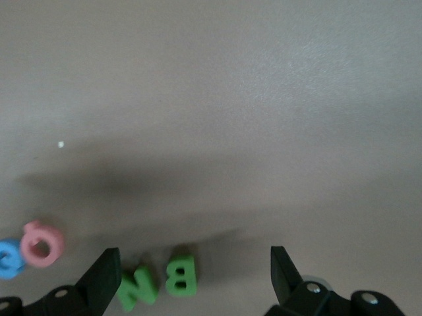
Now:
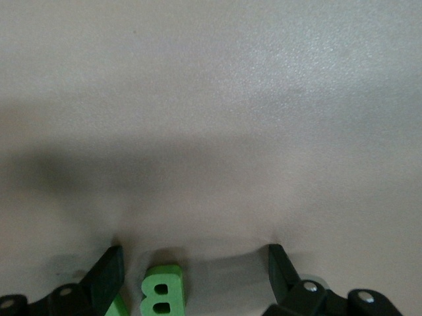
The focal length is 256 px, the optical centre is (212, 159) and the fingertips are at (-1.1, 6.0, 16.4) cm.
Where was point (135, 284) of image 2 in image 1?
[161, 267]
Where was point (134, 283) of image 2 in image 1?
[160, 267]
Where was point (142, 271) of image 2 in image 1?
[166, 259]
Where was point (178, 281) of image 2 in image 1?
[192, 266]
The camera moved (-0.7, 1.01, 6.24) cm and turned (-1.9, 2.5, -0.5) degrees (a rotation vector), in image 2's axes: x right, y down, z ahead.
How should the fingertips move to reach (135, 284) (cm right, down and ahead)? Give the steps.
Match in image 1: (161, 267)
Lens distortion: small
With the camera's turn undone = (161, 267) rotated by (1.9, -2.5, 0.5) degrees = (149, 258)
Parallax in y = 258 - 284 = -26 px
Pixels from centre = 258 - 159 = 99 px
Depth = (focal length * move down - pixels from centre * move ahead) / parallax = (256 * 1.01 - 99 * 6.24) / (-26) = (258.56 - 617.76) / (-26) = -359.2 / (-26) = 13.8 cm
Right of the camera = (x - centre x) * depth / focal length = (135 - 212) * 13.8 / 256 = -4.2 cm
Down from the camera = (y - centre y) * depth / focal length = (284 - 159) * 13.8 / 256 = 6.7 cm
Offset = (right, down, depth) - fingertips = (-4.2, 6.7, 13.8) - (-1.1, 6.0, 16.4) = (-3.1, 0.7, -2.6) cm
Between the fingers? maybe
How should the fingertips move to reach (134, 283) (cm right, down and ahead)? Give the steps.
Match in image 1: (160, 267)
Lens distortion: small
With the camera's turn undone = (160, 267) rotated by (1.9, -2.5, 0.5) degrees = (148, 258)
Parallax in y = 258 - 283 = -25 px
Pixels from centre = 258 - 159 = 99 px
Depth = (focal length * move down - pixels from centre * move ahead) / parallax = (256 * 1.01 - 99 * 6.24) / (-25) = (258.56 - 617.76) / (-25) = -359.2 / (-25) = 14.4 cm
Right of the camera ~ -4.5 cm
Down from the camera ~ 7.1 cm
Offset = (right, down, depth) - fingertips = (-4.5, 7.1, 14.4) - (-1.1, 6.0, 16.4) = (-3.4, 1.1, -2.0) cm
Between the fingers? maybe
